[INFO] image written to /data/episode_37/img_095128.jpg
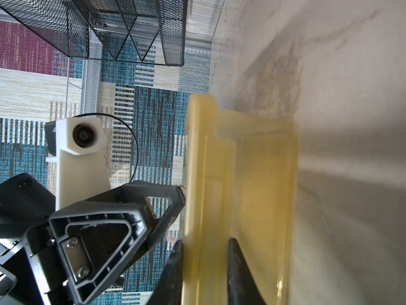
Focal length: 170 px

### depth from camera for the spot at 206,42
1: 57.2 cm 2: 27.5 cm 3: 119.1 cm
1: 57.2 cm

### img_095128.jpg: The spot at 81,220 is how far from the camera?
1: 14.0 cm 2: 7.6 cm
1: 14.0 cm

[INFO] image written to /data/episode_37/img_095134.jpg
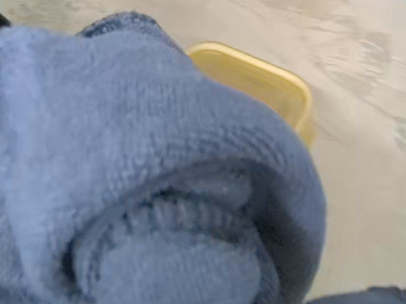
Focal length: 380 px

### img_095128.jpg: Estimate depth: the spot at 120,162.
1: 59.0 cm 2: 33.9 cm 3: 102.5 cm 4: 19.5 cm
1: 59.0 cm

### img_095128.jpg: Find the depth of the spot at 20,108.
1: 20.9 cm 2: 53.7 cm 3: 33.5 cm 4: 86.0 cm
2: 53.7 cm

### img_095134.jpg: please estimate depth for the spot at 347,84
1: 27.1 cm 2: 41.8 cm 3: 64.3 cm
2: 41.8 cm

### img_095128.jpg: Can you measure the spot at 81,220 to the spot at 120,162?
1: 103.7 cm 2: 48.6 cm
2: 48.6 cm

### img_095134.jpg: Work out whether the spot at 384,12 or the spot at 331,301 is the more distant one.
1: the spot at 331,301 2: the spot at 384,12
2: the spot at 384,12

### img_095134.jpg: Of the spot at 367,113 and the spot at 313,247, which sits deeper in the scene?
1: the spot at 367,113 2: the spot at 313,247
1: the spot at 367,113

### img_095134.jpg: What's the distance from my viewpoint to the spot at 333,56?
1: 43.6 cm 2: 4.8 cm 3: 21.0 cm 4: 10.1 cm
1: 43.6 cm

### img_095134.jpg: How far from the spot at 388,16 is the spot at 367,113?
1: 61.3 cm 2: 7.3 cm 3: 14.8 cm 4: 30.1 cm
3: 14.8 cm

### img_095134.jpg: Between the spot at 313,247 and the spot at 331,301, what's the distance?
1.2 cm.

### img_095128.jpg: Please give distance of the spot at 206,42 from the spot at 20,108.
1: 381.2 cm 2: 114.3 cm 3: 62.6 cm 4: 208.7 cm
3: 62.6 cm

